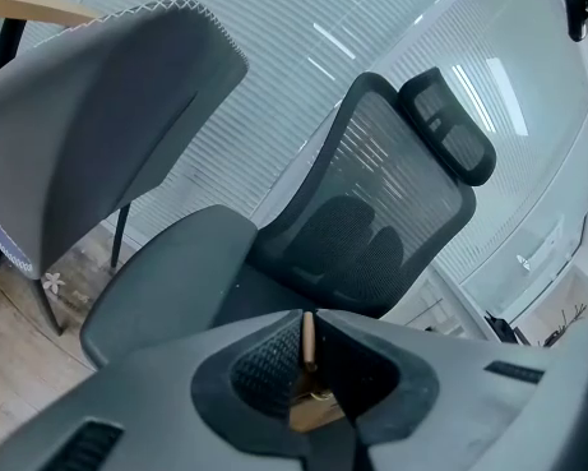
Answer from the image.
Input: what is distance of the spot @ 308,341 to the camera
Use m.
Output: 0.10 metres
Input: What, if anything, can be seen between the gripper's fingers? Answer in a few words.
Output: a thin tan or orange-brown object
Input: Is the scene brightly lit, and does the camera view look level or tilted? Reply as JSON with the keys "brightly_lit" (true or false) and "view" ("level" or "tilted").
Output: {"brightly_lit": true, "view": "tilted"}
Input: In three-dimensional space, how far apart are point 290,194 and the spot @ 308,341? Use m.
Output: 0.51 metres
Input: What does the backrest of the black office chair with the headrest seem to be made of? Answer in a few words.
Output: black mesh in a plastic frame
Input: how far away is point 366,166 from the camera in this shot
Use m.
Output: 0.41 metres
